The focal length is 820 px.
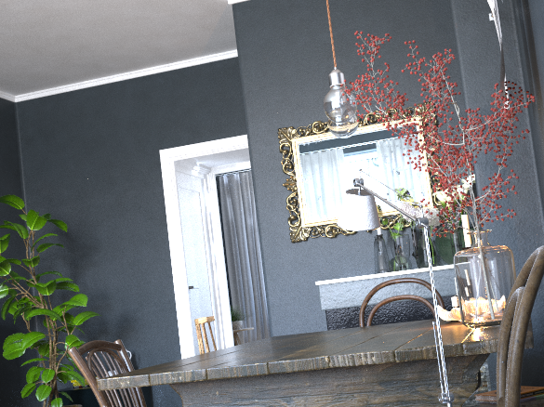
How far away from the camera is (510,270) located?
7.90ft

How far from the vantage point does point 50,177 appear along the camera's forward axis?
7.34 metres

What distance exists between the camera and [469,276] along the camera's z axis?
2.41 meters

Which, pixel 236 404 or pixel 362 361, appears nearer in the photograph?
pixel 362 361

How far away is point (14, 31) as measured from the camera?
5.91m

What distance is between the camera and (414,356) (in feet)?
6.38

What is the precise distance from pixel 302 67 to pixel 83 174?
261cm

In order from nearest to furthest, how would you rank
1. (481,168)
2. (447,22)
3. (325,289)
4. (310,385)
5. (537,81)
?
(310,385), (537,81), (481,168), (325,289), (447,22)

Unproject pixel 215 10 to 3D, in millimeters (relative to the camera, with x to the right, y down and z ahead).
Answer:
(-404, -1378, 5958)

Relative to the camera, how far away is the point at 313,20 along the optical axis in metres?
5.54

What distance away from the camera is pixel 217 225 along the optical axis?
783cm

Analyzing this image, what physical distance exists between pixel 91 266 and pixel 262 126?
241cm

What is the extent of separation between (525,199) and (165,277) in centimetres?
370

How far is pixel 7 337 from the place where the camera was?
247 inches

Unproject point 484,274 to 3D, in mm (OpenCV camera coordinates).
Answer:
(621, 207, 2385)

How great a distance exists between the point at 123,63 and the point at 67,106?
2.55 ft

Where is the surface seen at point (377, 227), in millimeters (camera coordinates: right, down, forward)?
(279, 63, 2178)

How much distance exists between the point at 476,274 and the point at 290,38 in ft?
11.4

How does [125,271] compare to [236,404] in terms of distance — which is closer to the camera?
[236,404]

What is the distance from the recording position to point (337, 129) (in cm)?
292

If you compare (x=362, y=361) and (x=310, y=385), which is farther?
(x=310, y=385)

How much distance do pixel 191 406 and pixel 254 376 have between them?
0.20 metres

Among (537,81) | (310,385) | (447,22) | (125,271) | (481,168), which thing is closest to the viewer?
(310,385)
